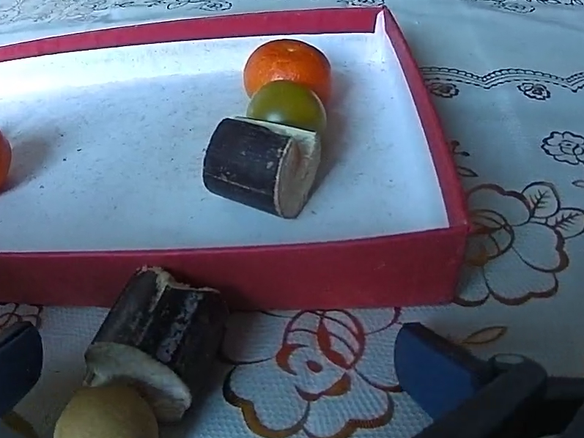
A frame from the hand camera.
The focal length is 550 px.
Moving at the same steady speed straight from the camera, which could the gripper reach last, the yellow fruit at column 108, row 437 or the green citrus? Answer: The green citrus.
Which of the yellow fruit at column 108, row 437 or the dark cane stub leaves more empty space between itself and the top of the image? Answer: The yellow fruit.
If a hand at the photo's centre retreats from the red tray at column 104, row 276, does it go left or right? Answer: Right.
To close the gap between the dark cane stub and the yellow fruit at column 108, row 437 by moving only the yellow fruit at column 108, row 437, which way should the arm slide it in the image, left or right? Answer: Right.
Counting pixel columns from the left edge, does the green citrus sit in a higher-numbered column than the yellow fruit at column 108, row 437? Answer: Yes.
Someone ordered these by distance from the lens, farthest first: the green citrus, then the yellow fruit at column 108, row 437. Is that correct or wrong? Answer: Correct.
